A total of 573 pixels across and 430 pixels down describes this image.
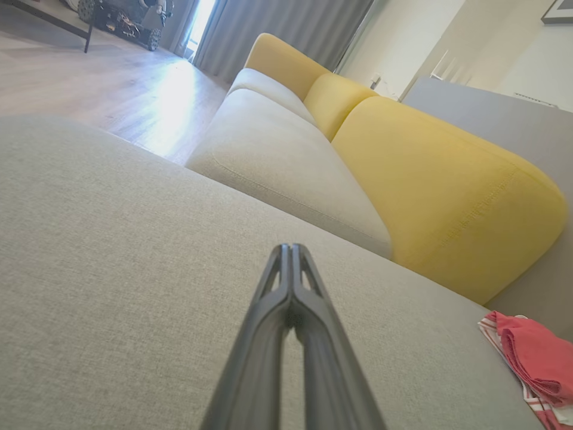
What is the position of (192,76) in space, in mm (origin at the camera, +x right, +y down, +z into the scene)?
(-891, -1312, 2815)

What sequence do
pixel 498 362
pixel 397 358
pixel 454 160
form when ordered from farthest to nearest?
1. pixel 454 160
2. pixel 498 362
3. pixel 397 358

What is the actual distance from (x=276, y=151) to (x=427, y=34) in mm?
1718

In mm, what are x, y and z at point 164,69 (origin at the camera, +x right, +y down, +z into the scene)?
(-1024, -1221, 2484)

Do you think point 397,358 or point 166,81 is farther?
point 166,81

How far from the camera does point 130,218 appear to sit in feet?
0.94

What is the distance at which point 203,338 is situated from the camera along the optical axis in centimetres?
21.8

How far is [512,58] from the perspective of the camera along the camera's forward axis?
1.50m

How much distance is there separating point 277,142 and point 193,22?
3.14m

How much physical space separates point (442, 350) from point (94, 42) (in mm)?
2733

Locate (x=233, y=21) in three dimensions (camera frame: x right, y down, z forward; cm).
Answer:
(-57.2, -209.6, 321.9)

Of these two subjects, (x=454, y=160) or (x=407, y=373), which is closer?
(x=407, y=373)

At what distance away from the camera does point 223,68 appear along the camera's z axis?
341.8 centimetres

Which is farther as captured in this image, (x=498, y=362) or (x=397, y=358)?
(x=498, y=362)

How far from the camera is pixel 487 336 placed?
0.47 m

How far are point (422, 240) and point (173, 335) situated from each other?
70.7cm

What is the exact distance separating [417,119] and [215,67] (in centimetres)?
298.3

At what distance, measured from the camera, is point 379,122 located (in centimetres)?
126.9

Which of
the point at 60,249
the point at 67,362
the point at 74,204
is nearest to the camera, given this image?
the point at 67,362

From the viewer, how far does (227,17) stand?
3.19m

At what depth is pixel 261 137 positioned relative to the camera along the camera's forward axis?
32.67 inches

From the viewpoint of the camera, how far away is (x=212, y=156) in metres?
0.64

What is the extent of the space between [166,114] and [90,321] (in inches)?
66.52
